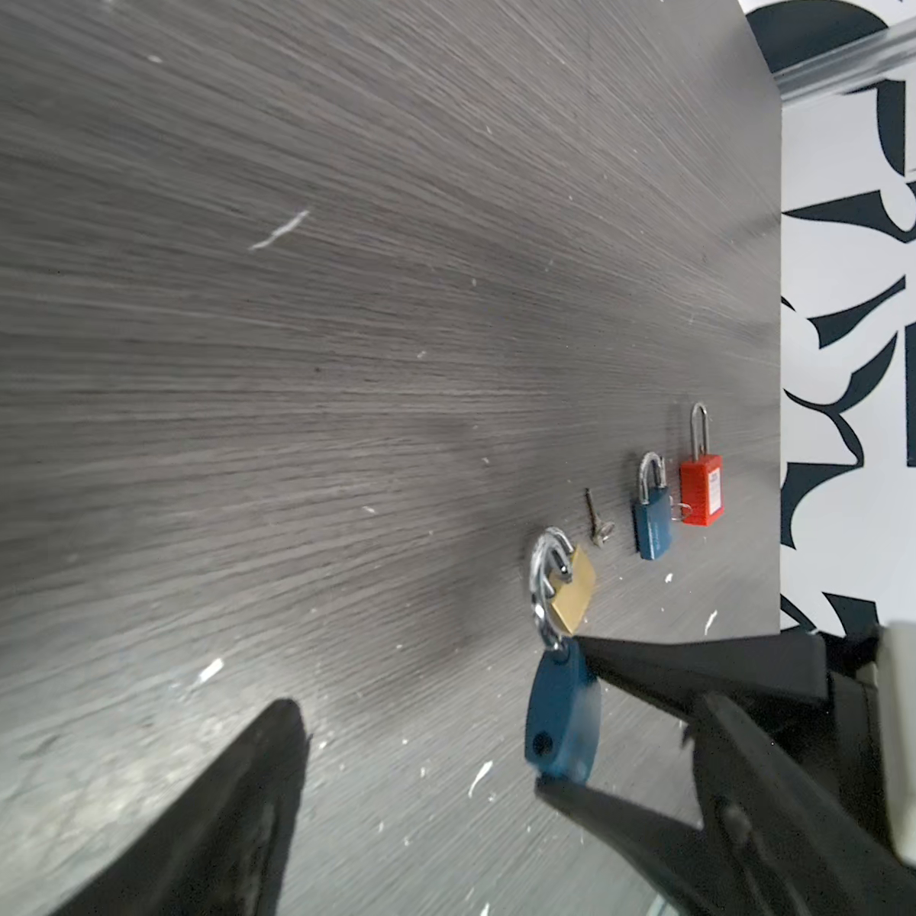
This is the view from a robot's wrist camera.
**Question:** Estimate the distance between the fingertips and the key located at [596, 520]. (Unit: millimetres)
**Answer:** 210 mm.

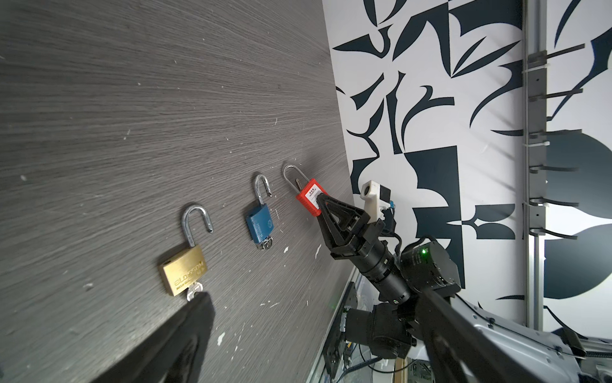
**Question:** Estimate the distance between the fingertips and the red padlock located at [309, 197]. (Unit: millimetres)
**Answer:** 250 mm.

